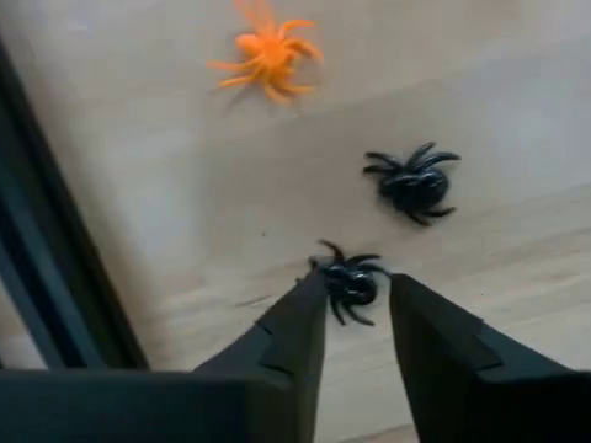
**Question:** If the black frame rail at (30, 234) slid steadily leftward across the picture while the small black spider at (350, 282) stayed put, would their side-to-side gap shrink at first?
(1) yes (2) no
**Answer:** (2) no

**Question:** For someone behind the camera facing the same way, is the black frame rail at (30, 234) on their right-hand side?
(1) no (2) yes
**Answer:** (1) no

